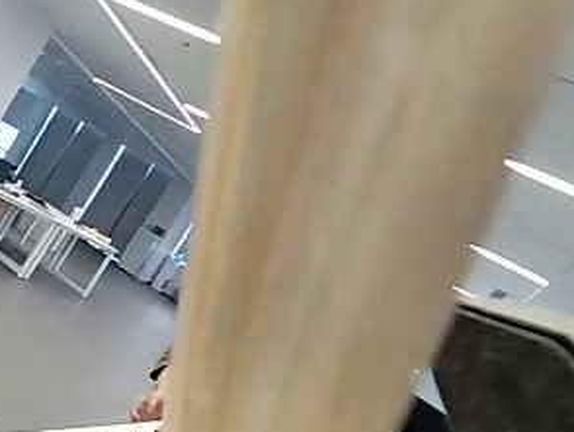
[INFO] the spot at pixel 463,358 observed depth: 0.081 m
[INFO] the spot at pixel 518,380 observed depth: 0.073 m
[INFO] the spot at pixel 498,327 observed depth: 0.076 m
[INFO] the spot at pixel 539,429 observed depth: 0.070 m
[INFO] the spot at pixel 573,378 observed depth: 0.065 m
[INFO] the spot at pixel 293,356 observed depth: 0.049 m
